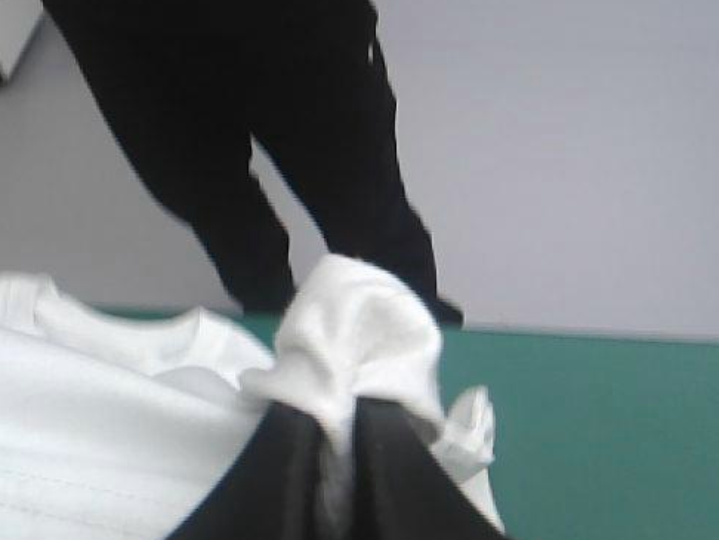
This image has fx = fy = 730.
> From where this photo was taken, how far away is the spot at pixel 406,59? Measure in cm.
205.2 cm.
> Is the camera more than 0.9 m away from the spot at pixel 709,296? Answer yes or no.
Yes.
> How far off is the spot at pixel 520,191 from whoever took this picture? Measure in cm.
170.5 cm.
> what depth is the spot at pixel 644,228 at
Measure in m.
1.626 m.
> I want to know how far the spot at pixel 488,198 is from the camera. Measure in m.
1.688 m.
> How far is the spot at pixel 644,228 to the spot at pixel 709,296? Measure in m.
0.203 m.
